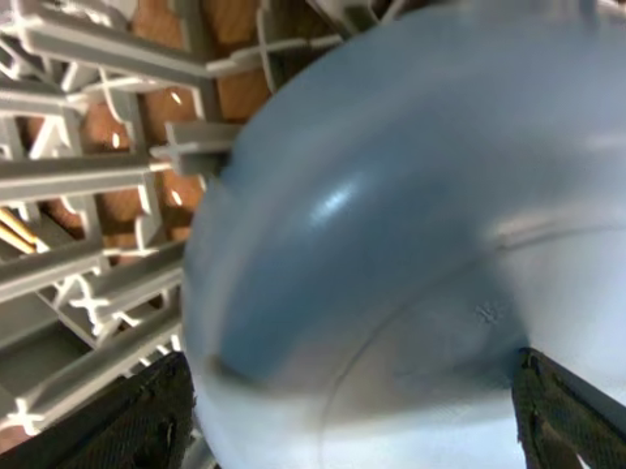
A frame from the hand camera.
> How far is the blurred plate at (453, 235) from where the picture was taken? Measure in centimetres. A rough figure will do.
9
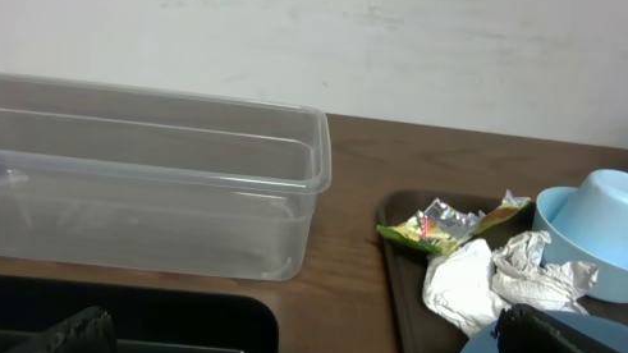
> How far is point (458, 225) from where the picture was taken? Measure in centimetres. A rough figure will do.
38
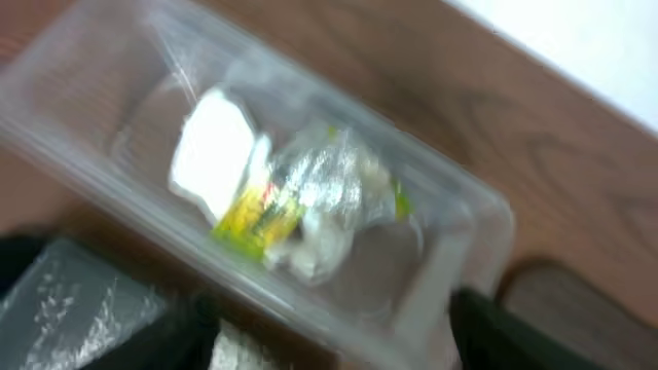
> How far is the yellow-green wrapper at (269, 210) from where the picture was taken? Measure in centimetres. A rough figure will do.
27
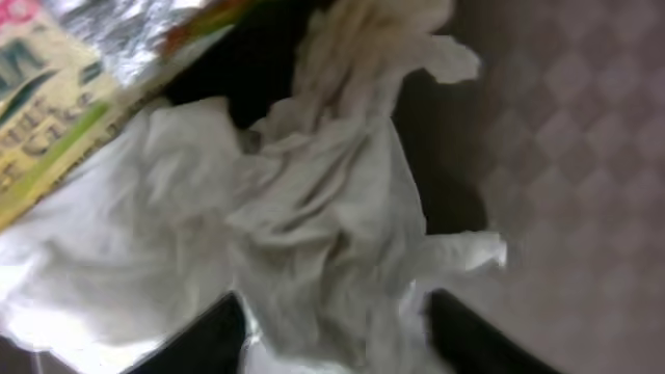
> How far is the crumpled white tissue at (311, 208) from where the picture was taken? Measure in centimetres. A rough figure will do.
9
